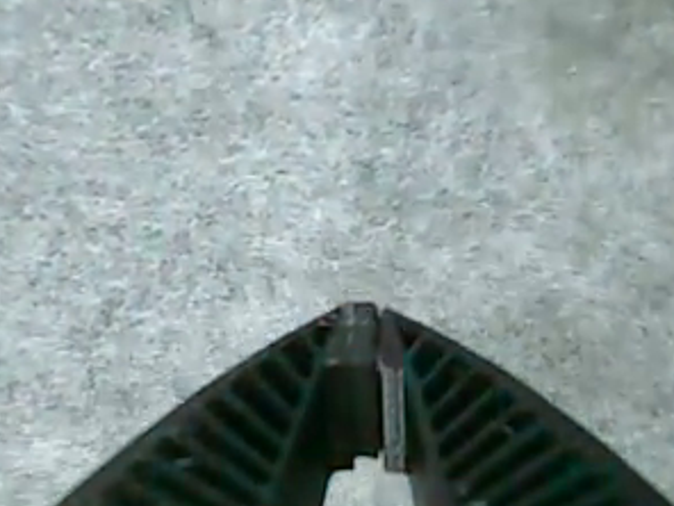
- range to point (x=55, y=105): 0.170 m
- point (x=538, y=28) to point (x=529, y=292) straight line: 0.049 m
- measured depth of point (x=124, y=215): 0.180 m
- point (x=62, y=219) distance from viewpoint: 0.181 m
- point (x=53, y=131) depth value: 0.172 m
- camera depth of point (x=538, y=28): 0.157 m
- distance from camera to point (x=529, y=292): 0.183 m
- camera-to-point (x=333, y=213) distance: 0.177 m
